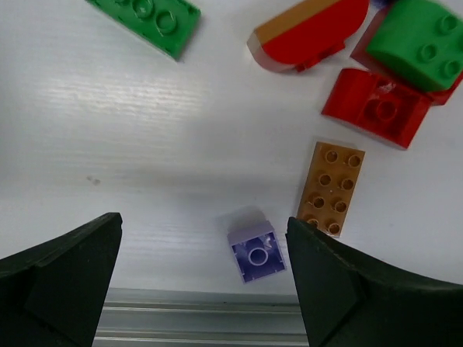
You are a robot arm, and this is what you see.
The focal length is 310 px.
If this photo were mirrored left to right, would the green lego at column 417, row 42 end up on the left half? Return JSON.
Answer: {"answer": "yes"}
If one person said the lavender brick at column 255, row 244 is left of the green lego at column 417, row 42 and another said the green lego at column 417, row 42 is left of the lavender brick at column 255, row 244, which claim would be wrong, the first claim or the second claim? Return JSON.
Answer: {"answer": "the second claim"}
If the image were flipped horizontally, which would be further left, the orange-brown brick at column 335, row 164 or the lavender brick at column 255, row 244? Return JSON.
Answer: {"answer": "the orange-brown brick"}
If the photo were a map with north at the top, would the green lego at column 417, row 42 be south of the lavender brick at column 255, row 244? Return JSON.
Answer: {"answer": "no"}
